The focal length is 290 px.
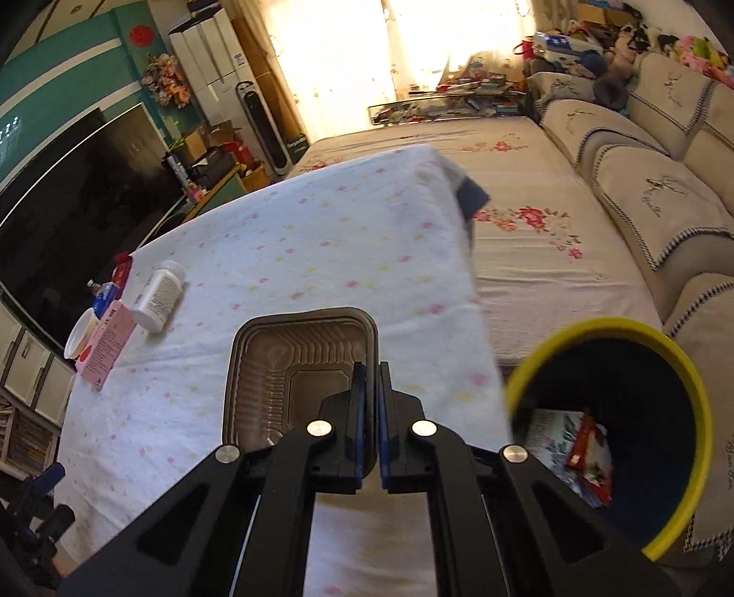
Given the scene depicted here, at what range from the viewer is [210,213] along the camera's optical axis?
0.395m

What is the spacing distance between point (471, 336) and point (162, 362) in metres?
0.303

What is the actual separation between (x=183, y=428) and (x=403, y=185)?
324 millimetres

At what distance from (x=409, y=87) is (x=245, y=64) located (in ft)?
4.760

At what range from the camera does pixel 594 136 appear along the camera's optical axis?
83.9cm

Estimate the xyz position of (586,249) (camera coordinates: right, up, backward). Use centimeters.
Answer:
(77.3, 17.5, -80.4)

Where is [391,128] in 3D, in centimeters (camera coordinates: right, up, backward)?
(19.0, 133.2, -200.2)

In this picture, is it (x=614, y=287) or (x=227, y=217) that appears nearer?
(x=227, y=217)

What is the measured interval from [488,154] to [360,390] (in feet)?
5.439

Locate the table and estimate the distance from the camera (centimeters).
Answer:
(301,241), 30.3 centimeters

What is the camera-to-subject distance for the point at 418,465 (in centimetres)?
6.7

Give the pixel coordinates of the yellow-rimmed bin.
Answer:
(675, 369)

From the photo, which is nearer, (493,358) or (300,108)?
(493,358)

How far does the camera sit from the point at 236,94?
1776 mm

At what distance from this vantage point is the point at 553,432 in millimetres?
262

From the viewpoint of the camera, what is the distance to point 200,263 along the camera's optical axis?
0.343 metres

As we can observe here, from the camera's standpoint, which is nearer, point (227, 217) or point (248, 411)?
point (248, 411)

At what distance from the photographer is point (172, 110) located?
1613 mm

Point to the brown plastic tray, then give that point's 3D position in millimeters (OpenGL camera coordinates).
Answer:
(296, 369), at (-34, -34, -133)

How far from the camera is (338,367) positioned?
0.130 meters
